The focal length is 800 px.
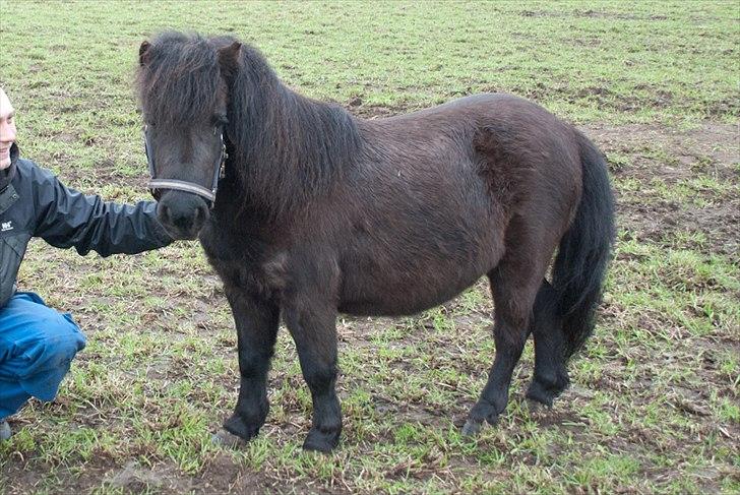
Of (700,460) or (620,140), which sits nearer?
(700,460)

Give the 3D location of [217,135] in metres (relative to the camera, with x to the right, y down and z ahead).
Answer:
(-0.52, -0.38, 2.74)

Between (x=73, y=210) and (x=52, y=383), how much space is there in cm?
72

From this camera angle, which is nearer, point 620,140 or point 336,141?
point 336,141

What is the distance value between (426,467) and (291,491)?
1.85 feet

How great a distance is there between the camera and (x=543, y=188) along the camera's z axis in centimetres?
357

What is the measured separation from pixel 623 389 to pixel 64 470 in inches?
101

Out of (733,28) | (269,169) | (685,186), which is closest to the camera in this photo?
(269,169)

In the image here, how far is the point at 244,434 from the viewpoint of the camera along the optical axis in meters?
3.40

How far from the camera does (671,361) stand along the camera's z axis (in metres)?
4.14

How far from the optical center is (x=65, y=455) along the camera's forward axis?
10.6 feet

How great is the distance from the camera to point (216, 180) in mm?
2729

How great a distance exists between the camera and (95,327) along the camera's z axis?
14.4ft

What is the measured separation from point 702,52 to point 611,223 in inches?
407

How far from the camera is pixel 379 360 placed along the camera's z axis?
4.17 m

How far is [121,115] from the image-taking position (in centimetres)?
830

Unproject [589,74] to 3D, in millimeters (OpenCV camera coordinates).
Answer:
(2978, -2349, 10859)

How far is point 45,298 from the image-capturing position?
4656 mm

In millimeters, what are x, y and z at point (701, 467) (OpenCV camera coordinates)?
(1345, 890, 3236)

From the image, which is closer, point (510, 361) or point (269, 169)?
point (269, 169)

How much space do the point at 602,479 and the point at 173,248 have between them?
3.28 m

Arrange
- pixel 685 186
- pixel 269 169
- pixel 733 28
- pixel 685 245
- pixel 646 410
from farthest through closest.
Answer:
1. pixel 733 28
2. pixel 685 186
3. pixel 685 245
4. pixel 646 410
5. pixel 269 169

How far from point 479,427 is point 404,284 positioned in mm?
751
